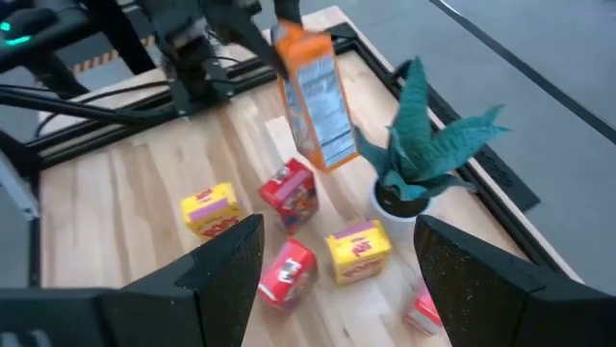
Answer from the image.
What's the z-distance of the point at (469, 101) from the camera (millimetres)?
1736
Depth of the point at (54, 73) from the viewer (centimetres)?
148.7
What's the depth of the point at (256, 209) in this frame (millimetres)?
547
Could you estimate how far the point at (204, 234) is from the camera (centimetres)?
44.8
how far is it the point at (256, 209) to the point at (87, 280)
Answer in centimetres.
29.6
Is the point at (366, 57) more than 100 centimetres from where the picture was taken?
no
